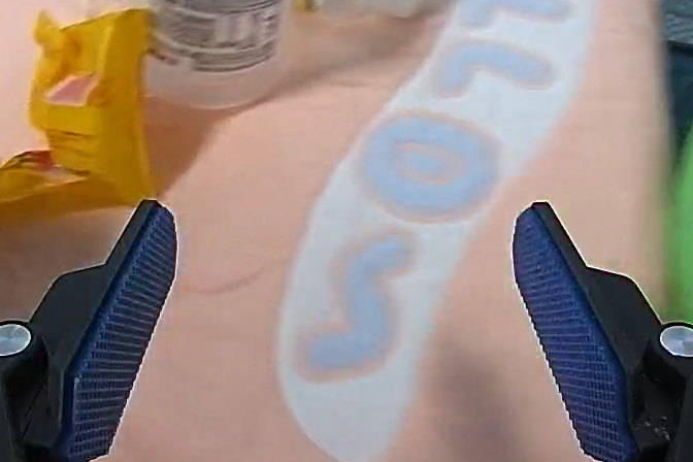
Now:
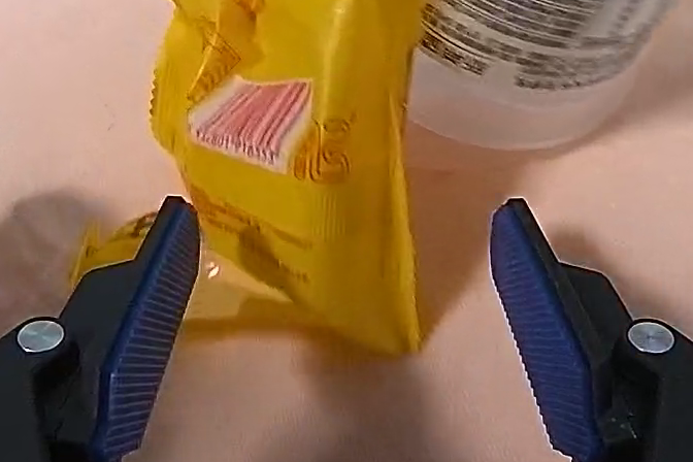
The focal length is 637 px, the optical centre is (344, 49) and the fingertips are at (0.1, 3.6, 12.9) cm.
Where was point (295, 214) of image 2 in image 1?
[88, 124]
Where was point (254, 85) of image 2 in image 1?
[77, 77]
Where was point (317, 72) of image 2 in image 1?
[97, 63]
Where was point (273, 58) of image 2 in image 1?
[85, 64]
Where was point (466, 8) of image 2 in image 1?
[163, 32]
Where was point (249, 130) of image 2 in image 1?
[71, 93]
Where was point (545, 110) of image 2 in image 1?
[218, 86]
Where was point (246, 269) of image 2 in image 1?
[71, 170]
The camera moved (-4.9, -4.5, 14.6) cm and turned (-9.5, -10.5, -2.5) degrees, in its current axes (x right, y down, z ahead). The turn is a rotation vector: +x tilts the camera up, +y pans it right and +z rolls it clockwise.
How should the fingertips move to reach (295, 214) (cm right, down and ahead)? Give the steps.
In image 1: (88, 124)
Lens distortion: large, but it has little effect on this depth
Corrected for the turn = (88, 124) rotated by (9.5, 10.5, 2.5) degrees = (216, 8)
Parallax in y = 8 - 214 = -206 px
Pixels from centre = 8 - 49 = -41 px
Depth = (focal length * move down - pixels from centre * move ahead) / parallax = (637 * (-4.5) - (-41) * 14.6) / (-206) = (-2866.5 - (-598.6)) / (-206) = -2267.9 / (-206) = 11.0 cm
Right of the camera = (x - centre x) * depth / focal length = (295 - 344) * 11.0 / 637 = -0.8 cm
Down from the camera = (y - centre y) * depth / focal length = (214 - 49) * 11.0 / 637 = 2.8 cm
From the fingertips = (right, down, depth) - fingertips = (-0.8, 2.8, 11.0) - (0.1, 3.6, 12.9) = (-0.9, -0.8, -1.9) cm
Between the fingers? maybe
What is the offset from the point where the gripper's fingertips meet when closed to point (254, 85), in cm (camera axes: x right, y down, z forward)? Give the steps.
In image 1: (77, 77)
Lens distortion: large, but it has little effect on this depth
Corrected for the turn = (77, 77) rotated by (9.5, 10.5, 2.5) degrees = (206, -37)
Parallax in y = -37 - 85 = -122 px
Pixels from centre = -37 - 49 = -86 px
Depth = (focal length * move down - pixels from centre * move ahead) / parallax = (637 * (-4.5) - (-86) * 14.6) / (-122) = (-2866.5 - (-1255.6)) / (-122) = -1610.9 / (-122) = 13.2 cm
Right of the camera = (x - centre x) * depth / focal length = (254 - 344) * 13.2 / 637 = -1.9 cm
Down from the camera = (y - centre y) * depth / focal length = (85 - 49) * 13.2 / 637 = 0.7 cm
From the fingertips = (right, down, depth) - fingertips = (-1.9, 0.7, 13.2) - (0.1, 3.6, 12.9) = (-2.0, -2.9, 0.3) cm
Between the fingers? no
